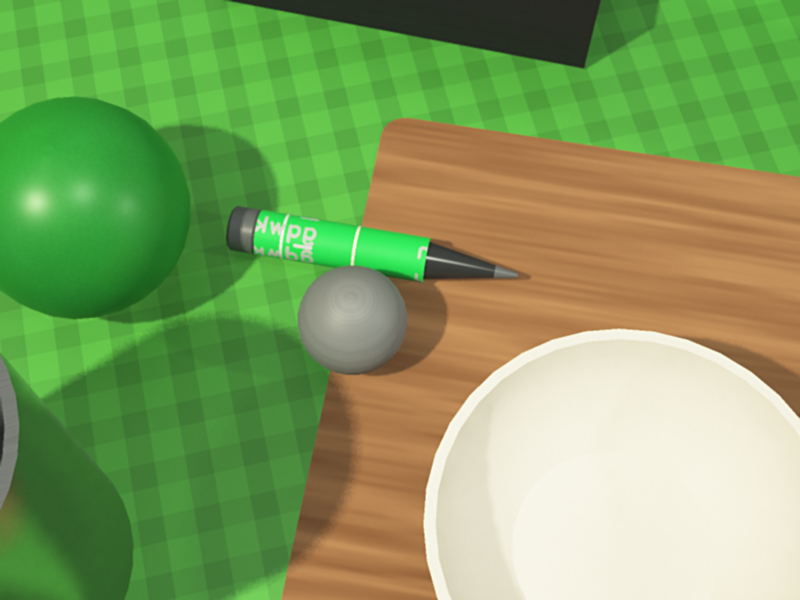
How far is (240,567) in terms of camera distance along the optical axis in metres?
0.342

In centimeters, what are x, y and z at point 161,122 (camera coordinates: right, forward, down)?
(-8.3, 40.4, -6.2)

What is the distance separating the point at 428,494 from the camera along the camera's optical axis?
0.312 metres

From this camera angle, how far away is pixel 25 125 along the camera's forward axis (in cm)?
32.8

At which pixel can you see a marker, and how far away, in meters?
[351,247], 0.368 meters

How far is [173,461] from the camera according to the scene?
13.96 inches

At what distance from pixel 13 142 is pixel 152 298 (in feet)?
0.239

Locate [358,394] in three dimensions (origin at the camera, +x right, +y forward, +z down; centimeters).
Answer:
(-1.3, 36.3, 2.9)

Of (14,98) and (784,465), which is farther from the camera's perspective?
(14,98)

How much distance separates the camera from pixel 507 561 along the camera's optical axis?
1.104ft

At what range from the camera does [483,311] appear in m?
0.374

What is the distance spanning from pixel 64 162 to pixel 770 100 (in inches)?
9.47

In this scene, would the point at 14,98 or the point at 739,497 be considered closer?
the point at 739,497

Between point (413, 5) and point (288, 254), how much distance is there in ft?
0.329

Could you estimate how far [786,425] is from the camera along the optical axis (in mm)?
322

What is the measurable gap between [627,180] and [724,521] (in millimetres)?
119

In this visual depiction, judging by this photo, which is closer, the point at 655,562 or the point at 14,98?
the point at 655,562

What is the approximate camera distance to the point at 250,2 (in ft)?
1.383
